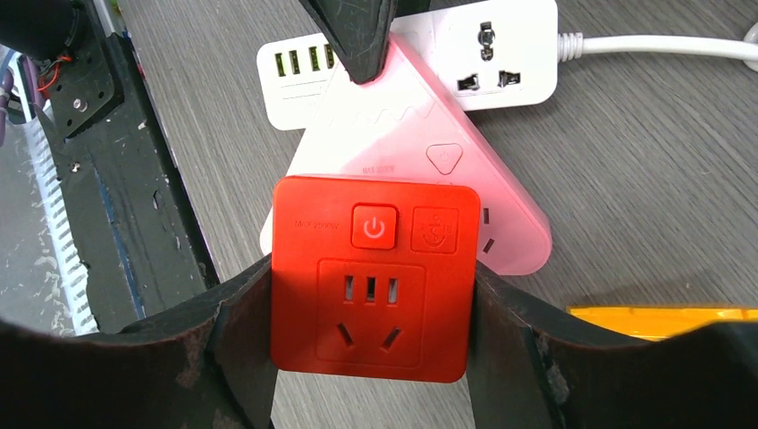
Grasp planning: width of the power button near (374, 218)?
Approx. 1.2 cm
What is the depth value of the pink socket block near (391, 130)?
Approx. 17.6 cm
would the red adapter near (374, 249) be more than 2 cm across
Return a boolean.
True
